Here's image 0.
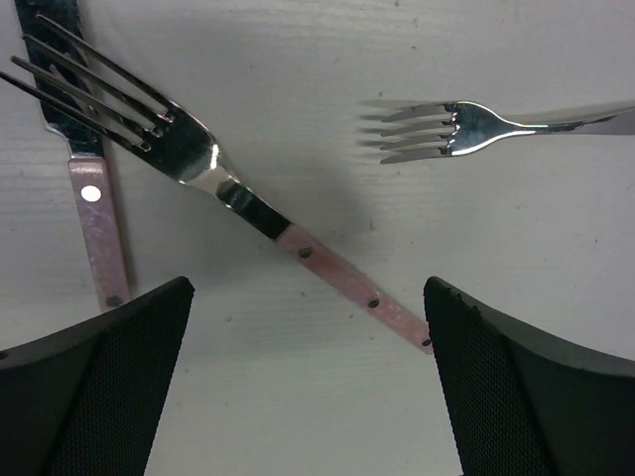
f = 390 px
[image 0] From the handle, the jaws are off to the right as seen in the photo.
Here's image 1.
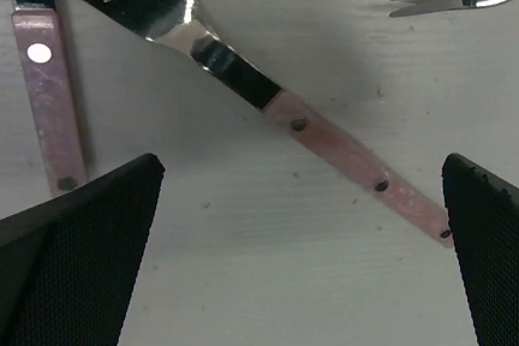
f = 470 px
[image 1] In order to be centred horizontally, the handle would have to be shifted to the right.
